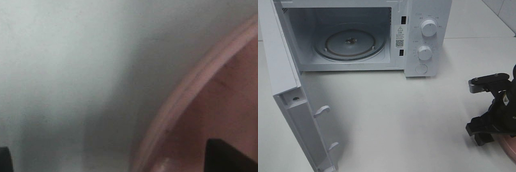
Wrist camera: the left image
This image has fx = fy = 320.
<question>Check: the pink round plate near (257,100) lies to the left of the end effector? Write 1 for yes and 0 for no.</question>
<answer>0</answer>
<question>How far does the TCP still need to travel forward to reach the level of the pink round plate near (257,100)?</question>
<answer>The pink round plate near (257,100): 0.8 cm.</answer>
